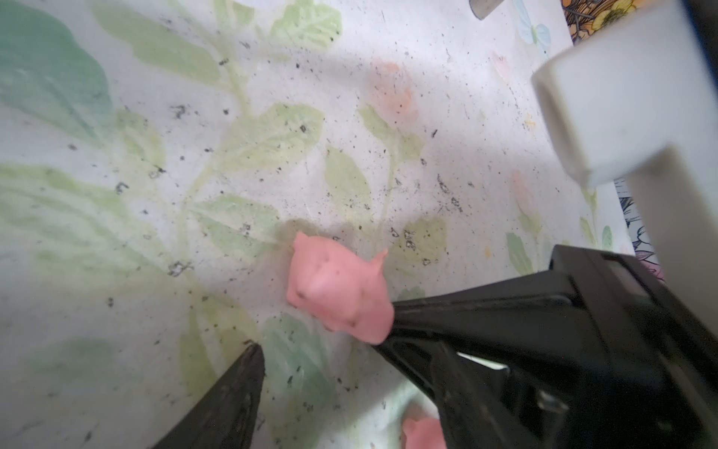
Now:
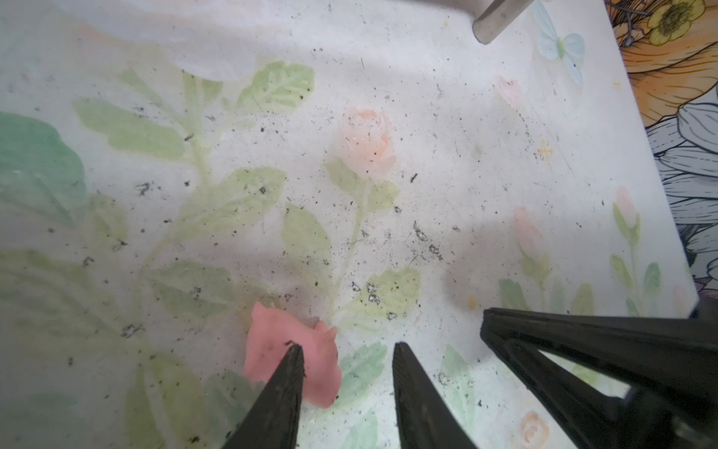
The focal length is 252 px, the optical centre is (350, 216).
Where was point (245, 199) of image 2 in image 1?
[287, 135]
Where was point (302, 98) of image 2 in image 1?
[332, 40]
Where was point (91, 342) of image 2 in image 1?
[133, 281]
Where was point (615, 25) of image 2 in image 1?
[568, 23]
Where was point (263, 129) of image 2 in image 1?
[298, 65]
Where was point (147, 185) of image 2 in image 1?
[183, 108]
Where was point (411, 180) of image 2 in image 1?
[432, 135]
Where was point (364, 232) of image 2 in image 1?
[397, 181]
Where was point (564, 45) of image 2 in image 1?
[536, 33]
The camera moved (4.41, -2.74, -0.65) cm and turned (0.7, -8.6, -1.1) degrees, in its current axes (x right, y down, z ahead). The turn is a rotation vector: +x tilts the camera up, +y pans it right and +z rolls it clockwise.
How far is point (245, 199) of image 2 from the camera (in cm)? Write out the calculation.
Same point in image 1: (287, 135)
Lens distortion: small
With the camera's turn undone = (287, 135) rotated by (-0.7, 8.6, 1.1) degrees = (328, 140)
Disparity in x = 328 - 245 = 83 px
Pixels from centre = 328 - 350 = -22 px
Depth = (focal length · move right - pixels from centre · move ahead) / disparity = (252 · 4.41 - (-22) · (-0.65)) / 83 = (1111.32 - 14.3) / 83 = 1097.02 / 83 = 13.2 cm
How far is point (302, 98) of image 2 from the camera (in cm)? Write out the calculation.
Same point in image 1: (332, 40)
Lens distortion: small, but non-square pixels can throw off triangulation
Depth ≈ 15.8 cm
